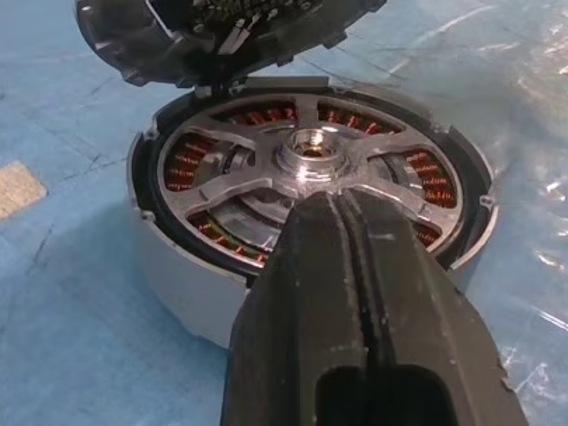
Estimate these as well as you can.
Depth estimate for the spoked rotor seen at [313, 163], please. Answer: 13.8 centimeters
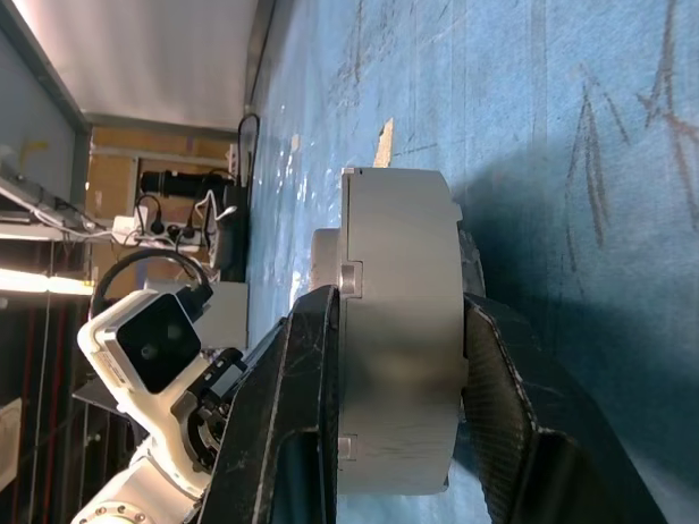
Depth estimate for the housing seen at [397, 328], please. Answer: 8.9 centimeters
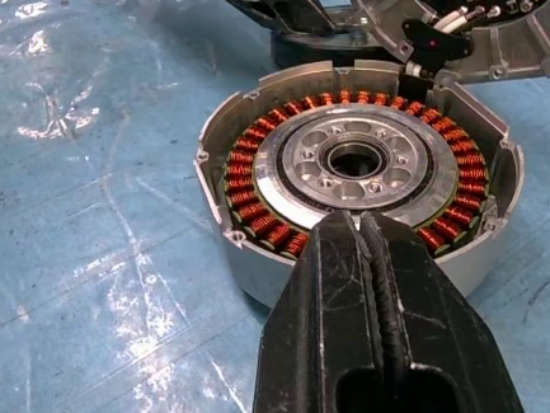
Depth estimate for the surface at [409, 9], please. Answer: 15.8 centimeters
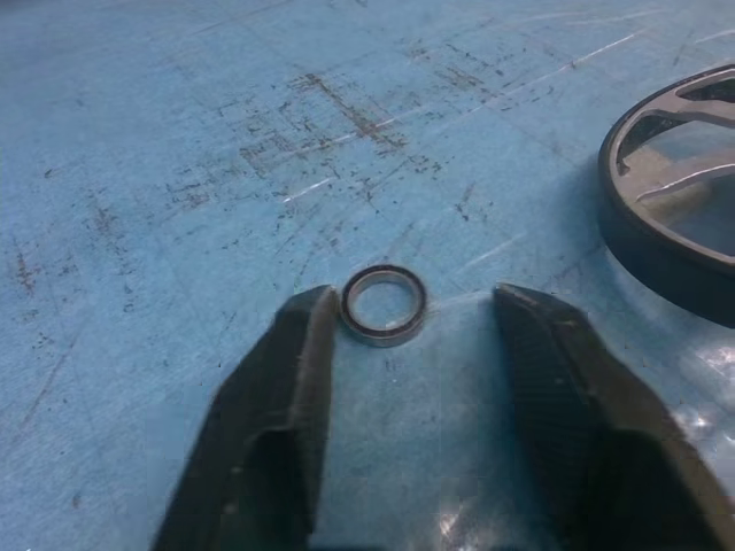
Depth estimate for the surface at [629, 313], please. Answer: 10.2 centimeters
